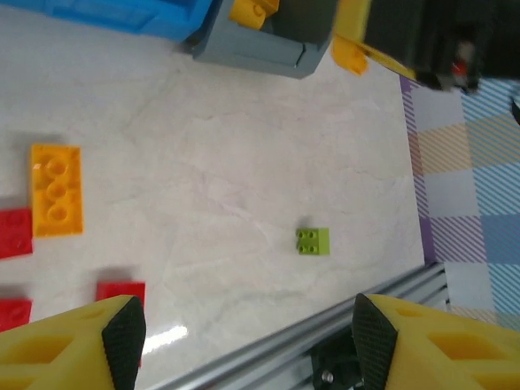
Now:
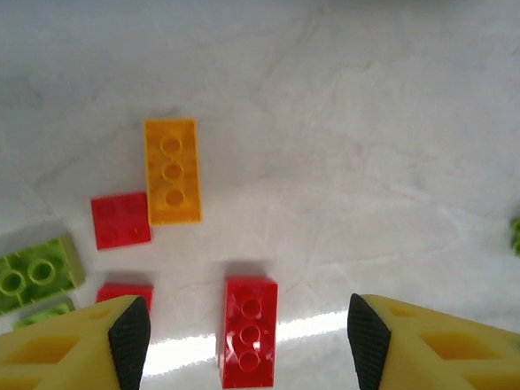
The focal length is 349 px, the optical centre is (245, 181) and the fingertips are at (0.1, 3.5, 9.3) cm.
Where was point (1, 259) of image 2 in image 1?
out of view
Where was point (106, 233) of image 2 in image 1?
out of view
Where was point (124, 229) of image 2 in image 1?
[5, 242]
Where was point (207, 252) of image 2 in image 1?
[81, 261]
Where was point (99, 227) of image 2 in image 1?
out of view
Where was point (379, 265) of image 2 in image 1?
[217, 265]
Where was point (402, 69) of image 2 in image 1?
[233, 122]
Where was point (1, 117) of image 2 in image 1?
out of view
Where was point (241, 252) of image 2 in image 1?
[111, 260]
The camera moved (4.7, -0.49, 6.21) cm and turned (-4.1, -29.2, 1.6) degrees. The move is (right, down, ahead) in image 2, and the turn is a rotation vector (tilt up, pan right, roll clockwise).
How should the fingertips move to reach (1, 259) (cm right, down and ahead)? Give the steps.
In image 1: out of view, so can't triangulate
Estimated depth: about 19.1 cm
Right of the camera: about -13.6 cm
Down from the camera: about 4.3 cm
From the fingertips = (right, down, depth) - fingertips = (-13.6, 4.3, 19.1) - (0.1, 3.5, 9.3) = (-13.7, 0.8, 9.8) cm
Between the fingers? no
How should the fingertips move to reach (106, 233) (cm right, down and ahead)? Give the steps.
In image 1: out of view, so can't triangulate
Estimated depth: about 20.3 cm
Right of the camera = (x - centre x) * depth / focal length = (106 - 245) * 20.3 / 349 = -8.1 cm
Down from the camera = (y - centre y) * depth / focal length = (233 - 181) * 20.3 / 349 = 3.0 cm
From the fingertips = (right, down, depth) - fingertips = (-8.1, 3.0, 20.3) - (0.1, 3.5, 9.3) = (-8.2, -0.5, 11.0) cm
Between the fingers? no
